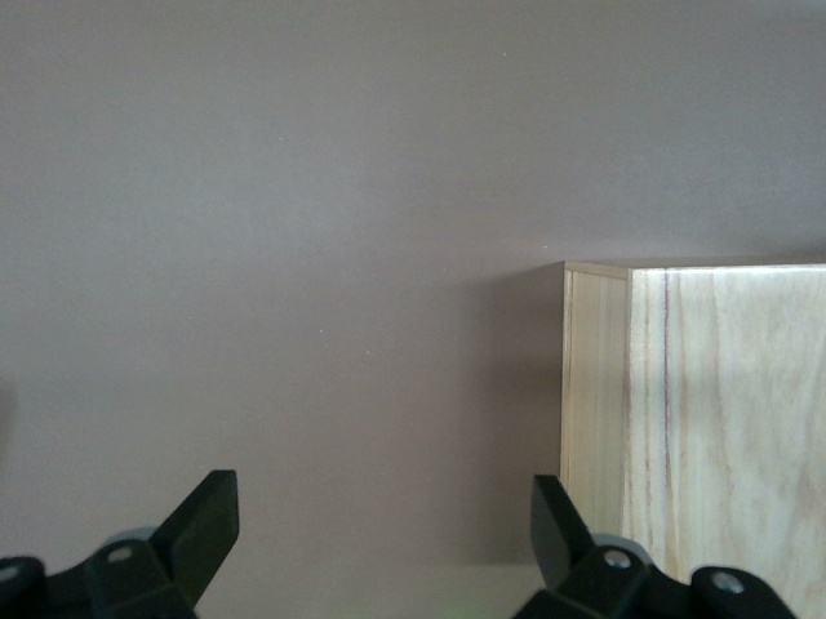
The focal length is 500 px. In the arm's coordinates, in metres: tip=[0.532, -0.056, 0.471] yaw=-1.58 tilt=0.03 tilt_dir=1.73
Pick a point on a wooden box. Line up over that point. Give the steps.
Wooden box: at (697, 427)
Where the gripper would land: (420, 328)
Error right in the picture ≈ 0.244 m
Error up in the picture ≈ -0.066 m
Picture right, in the arm's axes = (cos(yaw), sin(yaw)) = (cos(-1.58), sin(-1.58)) = (-0.009, -1.000)
Picture up, in the arm's axes = (-sin(yaw), cos(yaw)) = (1.000, -0.009)
Move = error right * picture right + error up * picture up = 0.244 * (-0.009, -1.000) + (-0.066) * (1.000, -0.009) = (-0.068, -0.243) m
New position = tip + move = (0.532, -0.056) + (-0.068, -0.243) = (0.464, -0.299) m
Length of the move = sqrt((-0.068)^2 + (-0.243)^2) = 0.252 m
Lined up before the move (within 0.02 m)? 0.252 >= 0.02, so no
